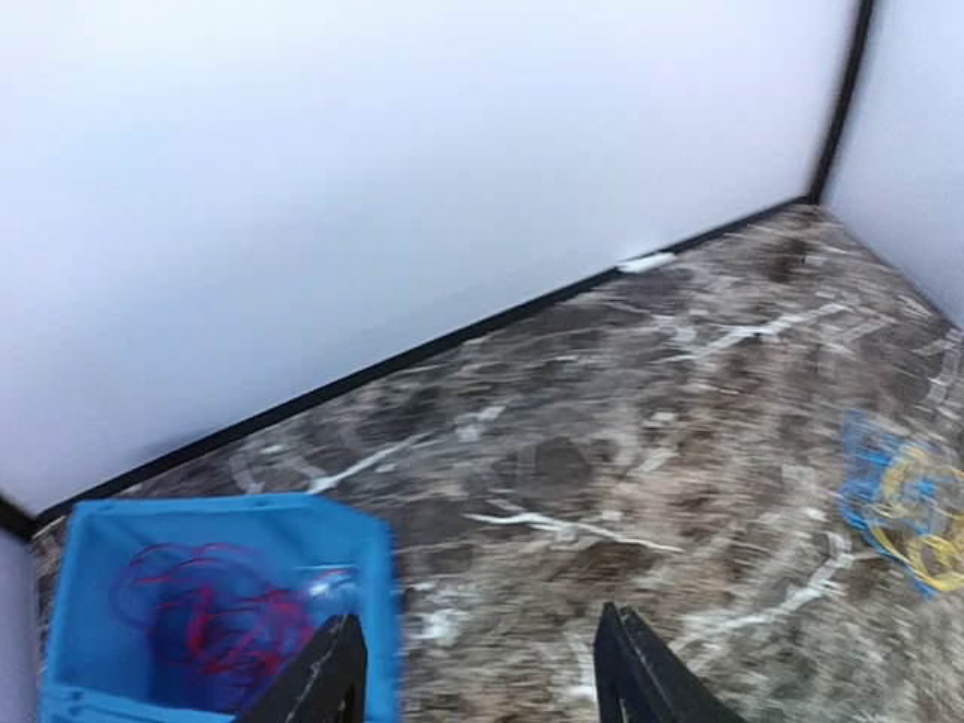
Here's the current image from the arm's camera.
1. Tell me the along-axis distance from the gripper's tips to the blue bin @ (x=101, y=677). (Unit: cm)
8.4
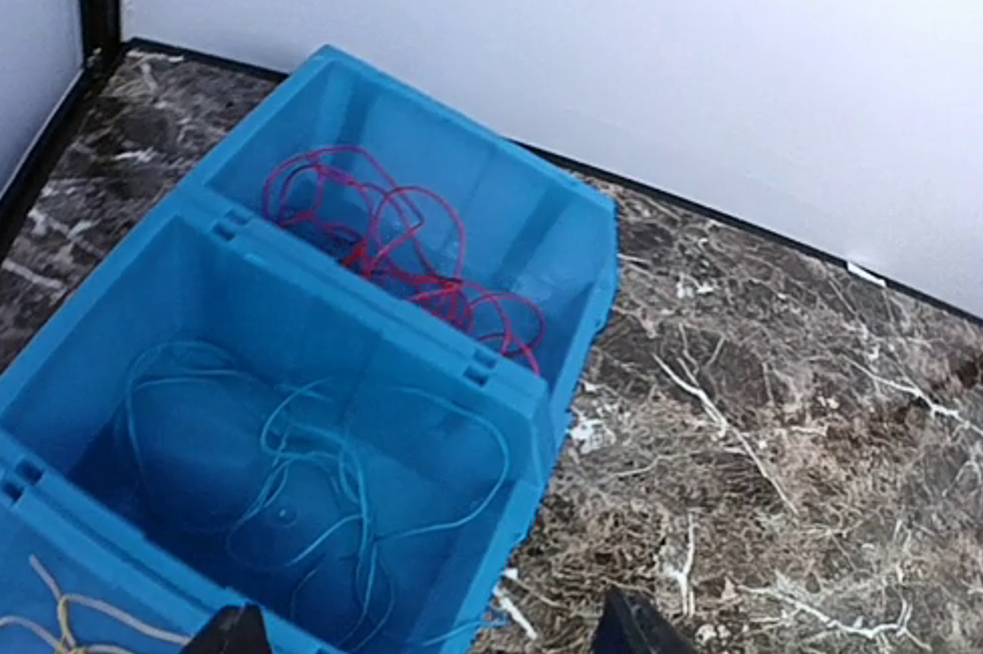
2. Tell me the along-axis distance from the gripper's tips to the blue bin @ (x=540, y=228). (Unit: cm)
33.5
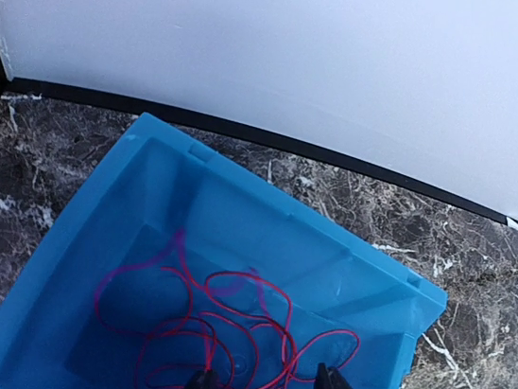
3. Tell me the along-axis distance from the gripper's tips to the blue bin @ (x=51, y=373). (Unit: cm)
3.9
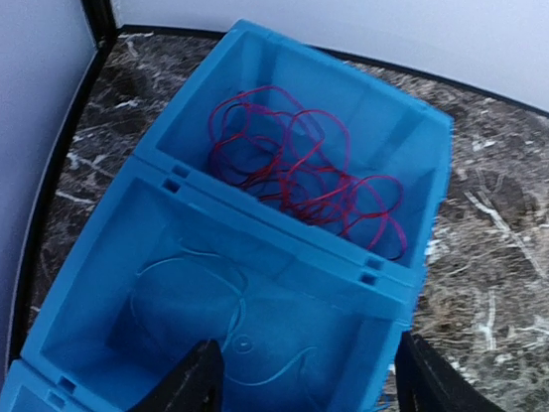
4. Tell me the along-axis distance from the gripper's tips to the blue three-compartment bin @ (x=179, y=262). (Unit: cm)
16.4
